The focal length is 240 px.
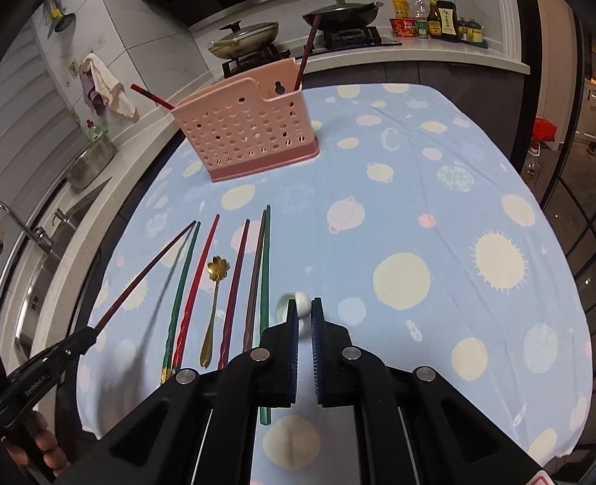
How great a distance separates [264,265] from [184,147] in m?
0.484

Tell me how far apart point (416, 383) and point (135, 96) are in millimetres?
1078

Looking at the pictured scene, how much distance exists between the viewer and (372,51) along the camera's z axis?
21.24 inches

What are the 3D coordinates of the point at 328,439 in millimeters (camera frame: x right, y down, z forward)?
(21, 143, 130)

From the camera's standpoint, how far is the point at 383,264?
206 millimetres

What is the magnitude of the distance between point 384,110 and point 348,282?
0.348 meters

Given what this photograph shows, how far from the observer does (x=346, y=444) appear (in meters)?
0.124

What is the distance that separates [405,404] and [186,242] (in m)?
0.311

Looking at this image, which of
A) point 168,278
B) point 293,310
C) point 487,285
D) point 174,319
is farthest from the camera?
point 168,278

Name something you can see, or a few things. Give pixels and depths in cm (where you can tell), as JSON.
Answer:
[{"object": "table", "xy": [419, 181], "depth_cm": 25.3}, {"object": "white ceramic spoon", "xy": [301, 299]}]

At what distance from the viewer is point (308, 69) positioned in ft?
2.006

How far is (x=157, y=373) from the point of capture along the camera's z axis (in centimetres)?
19.7

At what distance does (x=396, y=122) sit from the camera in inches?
13.59

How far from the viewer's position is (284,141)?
0.318m

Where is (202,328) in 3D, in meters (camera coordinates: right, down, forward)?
(-0.096, 0.086, 0.217)

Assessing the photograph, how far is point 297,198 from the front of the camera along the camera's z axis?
28.8cm

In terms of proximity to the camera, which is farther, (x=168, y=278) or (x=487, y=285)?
(x=168, y=278)
